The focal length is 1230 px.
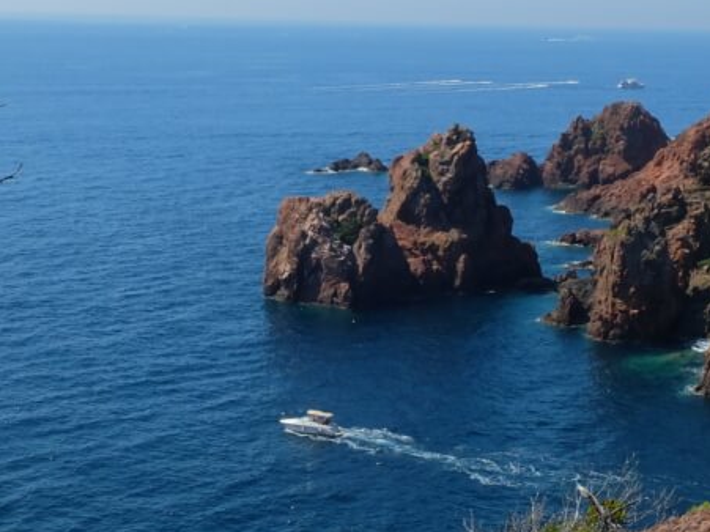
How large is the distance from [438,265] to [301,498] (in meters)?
33.9

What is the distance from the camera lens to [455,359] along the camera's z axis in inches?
2479

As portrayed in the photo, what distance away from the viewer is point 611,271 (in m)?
66.4

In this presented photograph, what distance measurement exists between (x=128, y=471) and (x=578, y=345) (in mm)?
28620

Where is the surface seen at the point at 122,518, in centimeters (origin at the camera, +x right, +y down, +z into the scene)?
(-784, 851, 4167)

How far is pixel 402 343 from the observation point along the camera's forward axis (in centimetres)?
6627

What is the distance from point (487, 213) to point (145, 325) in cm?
2536

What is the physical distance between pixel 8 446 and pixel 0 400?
4934 millimetres

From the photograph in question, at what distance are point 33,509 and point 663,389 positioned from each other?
3018cm

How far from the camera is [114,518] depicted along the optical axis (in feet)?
137

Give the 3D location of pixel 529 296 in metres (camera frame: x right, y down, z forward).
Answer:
(10.84, 1.91, 76.38)

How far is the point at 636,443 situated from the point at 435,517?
1177 cm

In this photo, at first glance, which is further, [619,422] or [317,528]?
[619,422]

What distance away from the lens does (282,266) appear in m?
73.2

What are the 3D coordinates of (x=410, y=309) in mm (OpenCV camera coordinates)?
(3285, 2578, 73317)

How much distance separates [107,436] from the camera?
48883mm

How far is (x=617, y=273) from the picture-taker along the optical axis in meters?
66.0

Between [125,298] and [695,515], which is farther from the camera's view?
[125,298]

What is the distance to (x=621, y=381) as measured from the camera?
194 feet

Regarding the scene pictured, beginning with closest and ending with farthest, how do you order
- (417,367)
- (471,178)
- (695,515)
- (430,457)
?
1. (695,515)
2. (430,457)
3. (417,367)
4. (471,178)

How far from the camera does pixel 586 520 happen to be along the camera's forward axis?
673 inches

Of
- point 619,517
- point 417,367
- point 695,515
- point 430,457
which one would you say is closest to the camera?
point 619,517

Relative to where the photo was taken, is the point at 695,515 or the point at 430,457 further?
the point at 430,457
